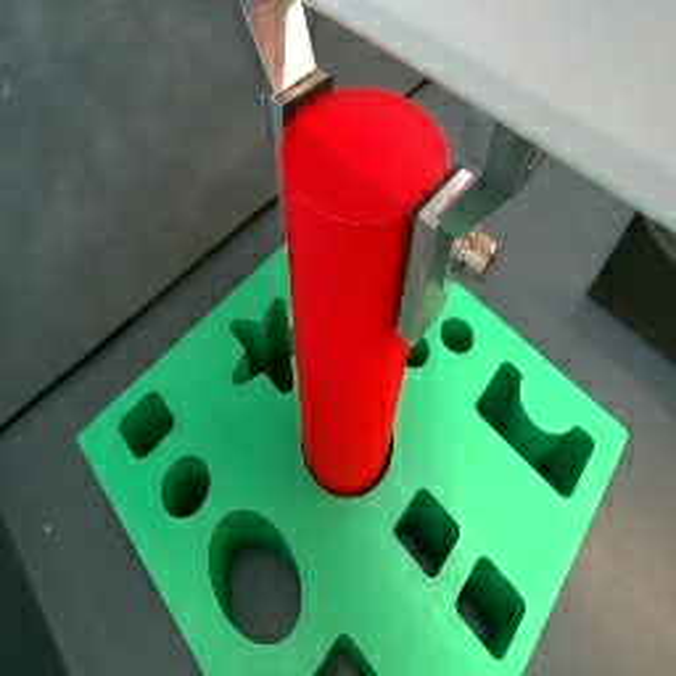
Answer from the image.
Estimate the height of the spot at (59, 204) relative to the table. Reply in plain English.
The spot at (59, 204) is 6.0 centimetres above the table.
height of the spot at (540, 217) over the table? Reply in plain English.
The spot at (540, 217) is 0.0 centimetres above the table.
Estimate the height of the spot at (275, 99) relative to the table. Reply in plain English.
Relative to the table, the height of the spot at (275, 99) is 19.2 centimetres.
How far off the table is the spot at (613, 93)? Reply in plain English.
The spot at (613, 93) is 23.2 centimetres above the table.
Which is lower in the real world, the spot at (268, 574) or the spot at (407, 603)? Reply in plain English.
The one that's lower is the spot at (268, 574).
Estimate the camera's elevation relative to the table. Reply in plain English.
The lens's height over the table is 26.4 centimetres.
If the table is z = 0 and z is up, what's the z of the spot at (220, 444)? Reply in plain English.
Measured up from the table, the spot at (220, 444) is at 4.8 centimetres.
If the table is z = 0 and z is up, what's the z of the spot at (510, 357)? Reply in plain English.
Measured up from the table, the spot at (510, 357) is at 4.8 centimetres.
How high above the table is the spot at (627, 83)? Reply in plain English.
The spot at (627, 83) is 23.3 centimetres above the table.
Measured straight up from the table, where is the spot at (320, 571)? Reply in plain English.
Measured up from the table, the spot at (320, 571) is at 4.8 centimetres.
